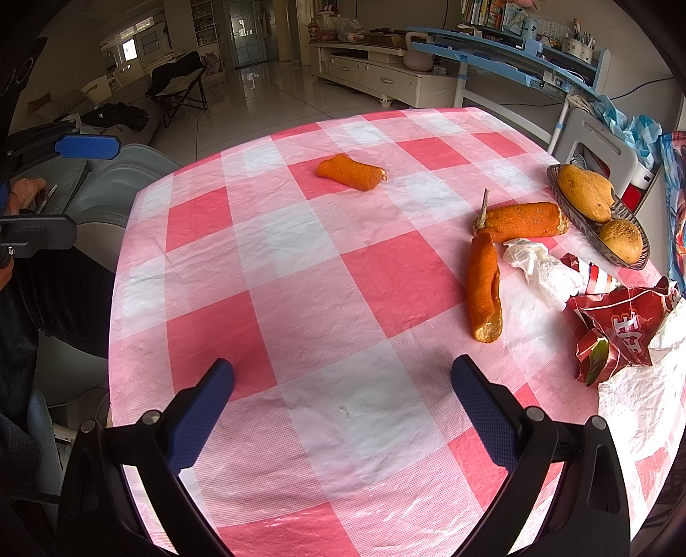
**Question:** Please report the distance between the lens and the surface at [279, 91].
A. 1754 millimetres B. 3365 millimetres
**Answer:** A

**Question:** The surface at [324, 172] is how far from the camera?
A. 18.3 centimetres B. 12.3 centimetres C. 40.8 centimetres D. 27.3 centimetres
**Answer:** A

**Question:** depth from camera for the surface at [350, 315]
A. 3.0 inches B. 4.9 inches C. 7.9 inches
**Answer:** B

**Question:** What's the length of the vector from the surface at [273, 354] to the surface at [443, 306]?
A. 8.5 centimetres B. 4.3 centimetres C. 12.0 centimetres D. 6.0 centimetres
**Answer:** A

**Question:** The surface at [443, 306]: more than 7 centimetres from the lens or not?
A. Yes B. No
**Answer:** A

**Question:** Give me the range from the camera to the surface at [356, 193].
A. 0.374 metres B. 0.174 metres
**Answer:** B

